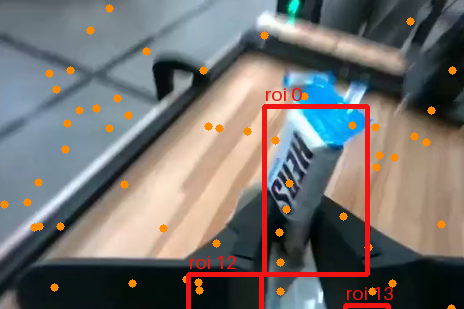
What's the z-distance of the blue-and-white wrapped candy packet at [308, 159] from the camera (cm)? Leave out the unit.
7.7

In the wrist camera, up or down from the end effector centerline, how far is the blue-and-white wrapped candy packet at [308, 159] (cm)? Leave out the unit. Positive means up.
2.8

